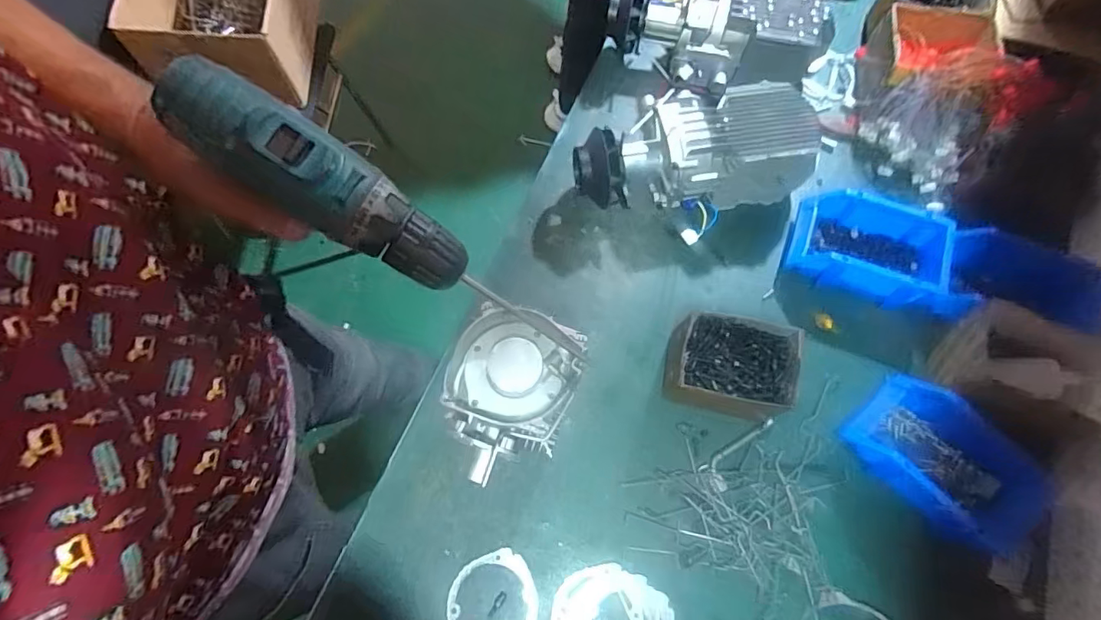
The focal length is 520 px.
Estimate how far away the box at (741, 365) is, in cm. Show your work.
Edges: (665, 352), (798, 379)
True span ≈ 16.6 cm
Apparent span = √((798 − 665)² + (379 − 352)²) = 136 px
Depth = focal length × true span ÷ apparent span = 520 × 16.6 ÷ 136 = 63.5 cm
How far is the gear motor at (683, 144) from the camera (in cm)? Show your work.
Edges: (572, 154), (823, 136)
True span ≈ 35.9 cm
Apparent span = √((823 − 572)² + (154 − 136)²) = 252 px
Depth = focal length × true span ÷ apparent span = 520 × 35.9 ÷ 252 = 74.1 cm
